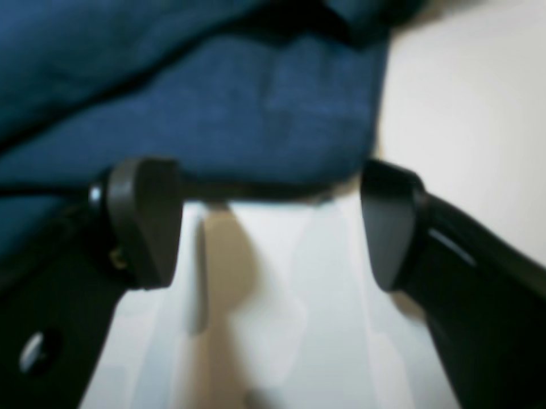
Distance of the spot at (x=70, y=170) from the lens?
around 11.8 cm
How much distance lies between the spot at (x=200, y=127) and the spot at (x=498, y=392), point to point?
around 13.3 cm
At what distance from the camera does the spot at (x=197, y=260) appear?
around 13.0 cm
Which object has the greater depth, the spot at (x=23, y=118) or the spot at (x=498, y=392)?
the spot at (x=23, y=118)
